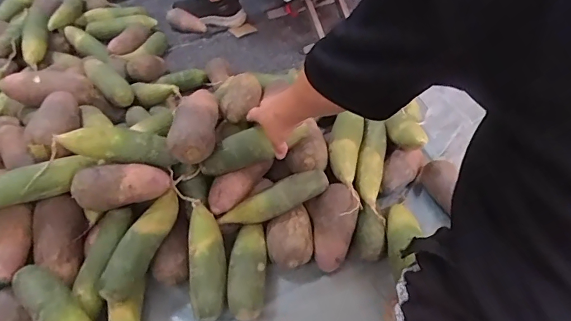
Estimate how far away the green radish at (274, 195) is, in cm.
73.1
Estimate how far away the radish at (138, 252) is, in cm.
65.3
